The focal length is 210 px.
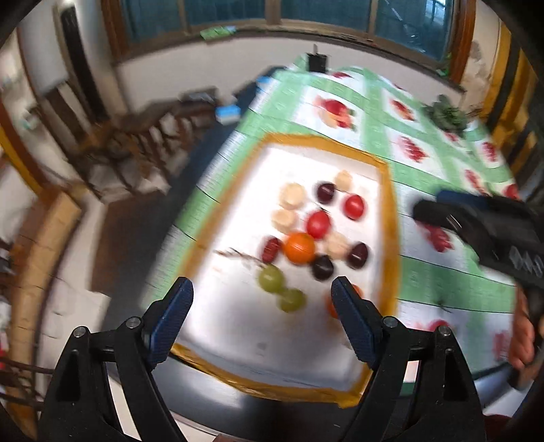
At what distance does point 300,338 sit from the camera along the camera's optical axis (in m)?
0.174

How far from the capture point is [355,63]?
91.7 centimetres

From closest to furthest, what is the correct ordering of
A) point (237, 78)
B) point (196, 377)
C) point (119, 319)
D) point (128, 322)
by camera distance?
point (128, 322)
point (196, 377)
point (119, 319)
point (237, 78)

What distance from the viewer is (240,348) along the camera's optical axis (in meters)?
0.169

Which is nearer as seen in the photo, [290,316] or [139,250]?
[290,316]

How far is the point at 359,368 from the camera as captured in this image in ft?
0.495

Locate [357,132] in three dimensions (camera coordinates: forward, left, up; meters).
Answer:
(0.347, -0.186, 0.174)

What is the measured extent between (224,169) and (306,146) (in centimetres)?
12.3

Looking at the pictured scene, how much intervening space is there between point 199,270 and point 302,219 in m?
0.130

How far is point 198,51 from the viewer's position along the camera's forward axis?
102.0 centimetres

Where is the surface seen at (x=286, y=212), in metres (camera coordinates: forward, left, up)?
(0.232, -0.027, 0.011)

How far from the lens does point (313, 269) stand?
0.198 meters

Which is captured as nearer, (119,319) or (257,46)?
(119,319)

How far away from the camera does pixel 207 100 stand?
1.027 metres

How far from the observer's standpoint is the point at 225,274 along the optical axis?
0.209 metres

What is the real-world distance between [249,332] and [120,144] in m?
1.470

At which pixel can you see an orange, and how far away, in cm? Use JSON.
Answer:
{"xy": [299, 248], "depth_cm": 19.5}

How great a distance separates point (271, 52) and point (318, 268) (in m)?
1.366
